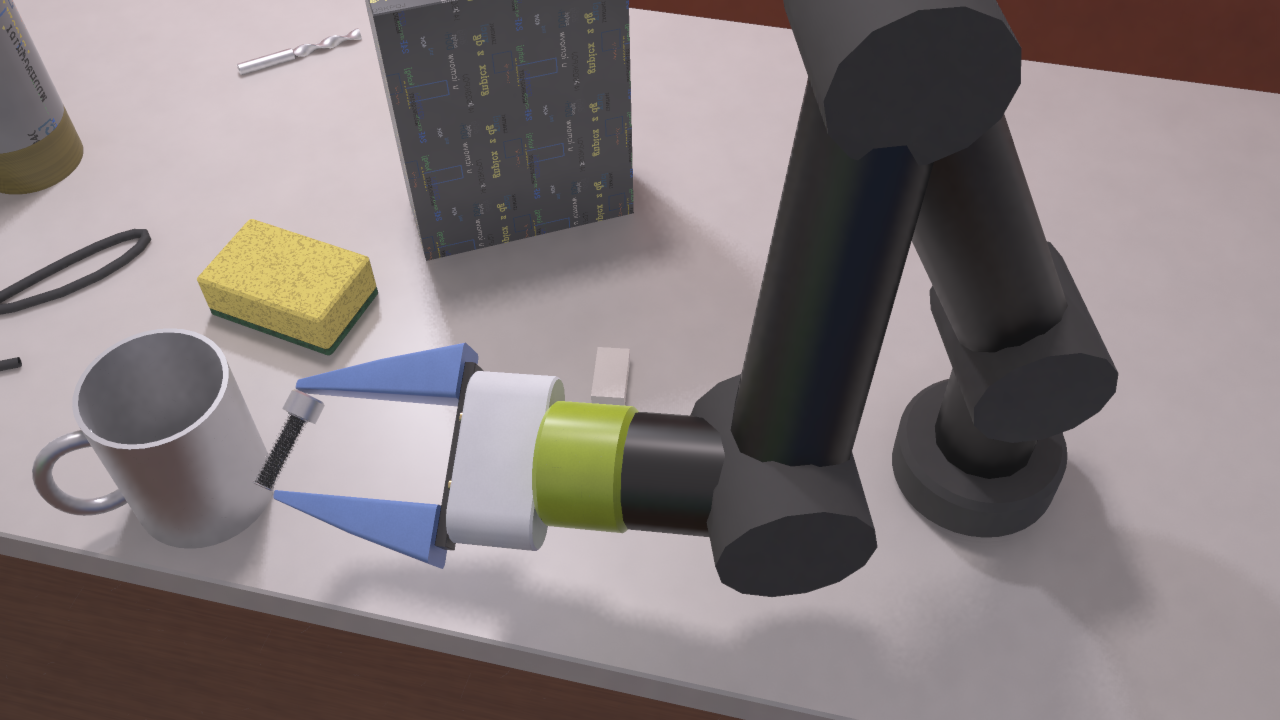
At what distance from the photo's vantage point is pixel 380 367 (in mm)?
619

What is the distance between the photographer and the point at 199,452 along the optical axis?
0.654 metres

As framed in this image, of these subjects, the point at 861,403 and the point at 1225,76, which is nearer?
the point at 861,403

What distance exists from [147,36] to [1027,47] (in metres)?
0.772

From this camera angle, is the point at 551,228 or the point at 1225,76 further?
the point at 1225,76

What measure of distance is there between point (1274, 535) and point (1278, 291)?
0.660 feet

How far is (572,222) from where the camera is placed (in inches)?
34.25

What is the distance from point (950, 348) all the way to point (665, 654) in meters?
0.227

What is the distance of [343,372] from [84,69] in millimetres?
539

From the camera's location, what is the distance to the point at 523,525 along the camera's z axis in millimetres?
576

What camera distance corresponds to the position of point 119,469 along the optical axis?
65.2 centimetres

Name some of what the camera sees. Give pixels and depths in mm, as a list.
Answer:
- bolt (299, 415): 621 mm

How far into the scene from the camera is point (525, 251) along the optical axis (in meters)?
0.860

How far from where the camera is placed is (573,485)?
0.564 metres

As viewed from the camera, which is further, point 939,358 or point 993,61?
point 939,358

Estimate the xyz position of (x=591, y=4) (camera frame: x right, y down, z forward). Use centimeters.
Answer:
(-2.9, -21.5, 73.5)

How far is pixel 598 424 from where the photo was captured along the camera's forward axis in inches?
22.45

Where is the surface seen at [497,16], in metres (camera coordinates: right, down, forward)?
(-0.085, -0.204, 0.721)
